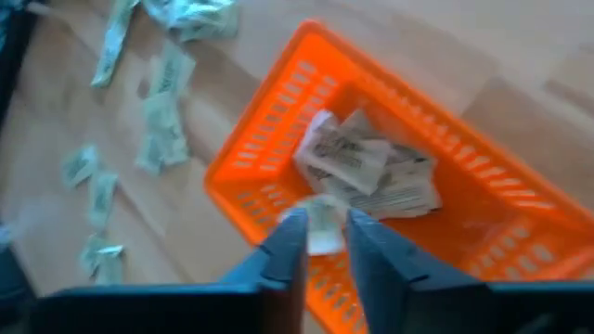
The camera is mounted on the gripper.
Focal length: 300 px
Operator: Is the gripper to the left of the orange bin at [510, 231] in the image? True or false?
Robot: true
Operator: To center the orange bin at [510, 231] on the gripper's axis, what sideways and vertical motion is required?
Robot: Aligning the claw with the orange bin at [510, 231] in gripper coordinates takes 0.094 m right and 0.027 m down.
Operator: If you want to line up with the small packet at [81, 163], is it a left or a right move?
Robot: From what I can see, left.
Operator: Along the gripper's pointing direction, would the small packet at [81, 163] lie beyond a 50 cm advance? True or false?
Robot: false
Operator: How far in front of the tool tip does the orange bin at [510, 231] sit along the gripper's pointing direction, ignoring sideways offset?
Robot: Approximately 0.034 m.
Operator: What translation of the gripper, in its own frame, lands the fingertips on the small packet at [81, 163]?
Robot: Shift 0.263 m left, 0.059 m down and 0.225 m forward.
